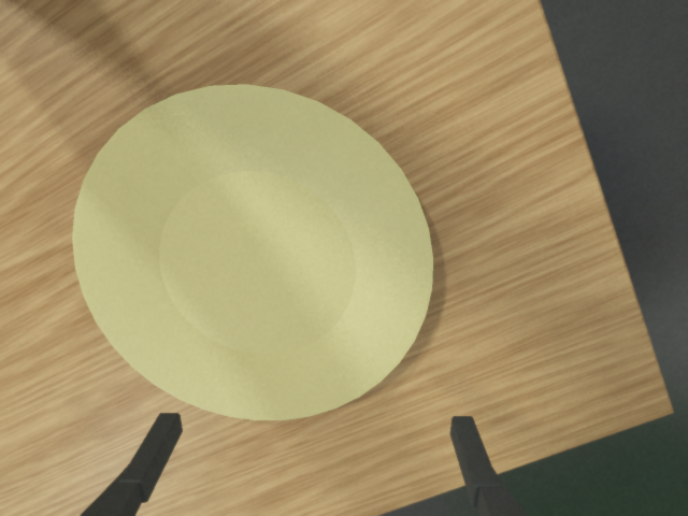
I want to know how far the plate near 253,252 is from the camera. Answer in inches. Format: JSON
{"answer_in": 11.2}
Depth estimate for pixel 53,260, please. Answer in inches. Format: JSON
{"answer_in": 11.6}
When you look at this picture and think about how far things are from the camera, which would you say is nearer, pixel 615,457 or pixel 381,423? Format: JSON
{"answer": "pixel 381,423"}
